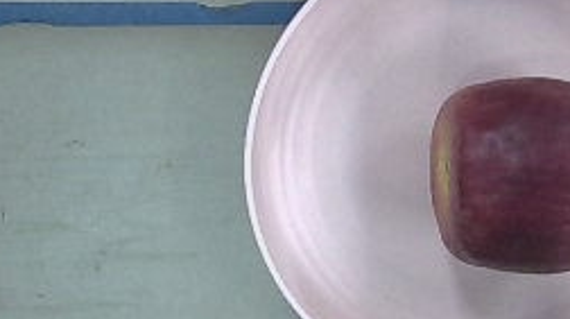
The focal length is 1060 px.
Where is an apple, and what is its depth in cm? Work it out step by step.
Position in the image: (523, 148)
Edges: (527, 78), (527, 272)
Size in the image = 272 - 78 = 194 px
True size ≈ 7.2 cm
Distance from the camera = focal length · true size / size in the image = 1060 · 7.2 / 194 = 39.3 cm
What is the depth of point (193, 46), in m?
0.44
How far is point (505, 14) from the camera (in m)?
0.43
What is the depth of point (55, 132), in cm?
45.1
